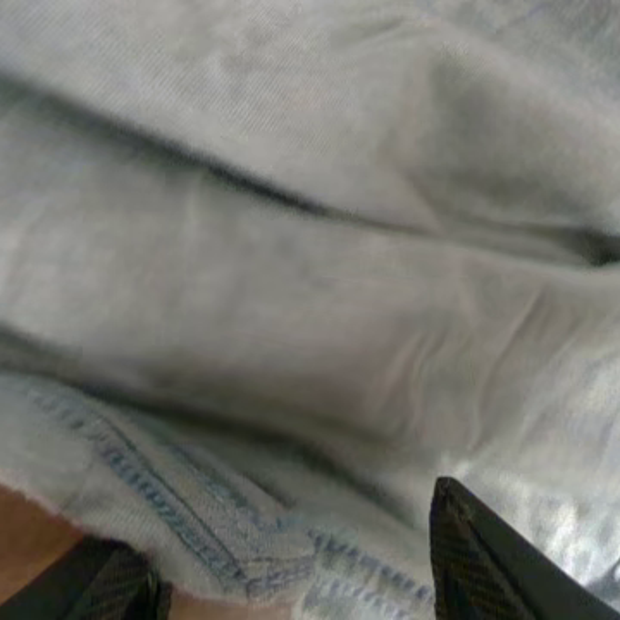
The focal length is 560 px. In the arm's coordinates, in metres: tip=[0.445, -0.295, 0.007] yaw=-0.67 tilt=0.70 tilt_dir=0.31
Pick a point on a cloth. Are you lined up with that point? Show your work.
Cloth: at (252, 260)
Going straight down, the gripper lands at: (281, 499)
Gap right in the picture: about -0.011 m
Gap up in the picture: about 0.041 m
Picture right, in the arm's axes = (cos(yaw), sin(yaw)) = (cos(-0.67), sin(-0.67)) = (0.784, -0.621)
Picture up, in the arm's axes = (-sin(yaw), cos(yaw)) = (0.621, 0.784)
Move = gap right * picture right + gap up * picture up = -0.011 * (0.784, -0.621) + 0.041 * (0.621, 0.784) = (0.017, 0.039) m
Goal = tip + move = (0.445, -0.295) + (0.017, 0.039) = (0.462, -0.256) m
Distance to move = sqrt(0.017^2 + 0.039^2) = 0.043 m
Lined up (within 0.02 m)? 0.043 >= 0.02, so no
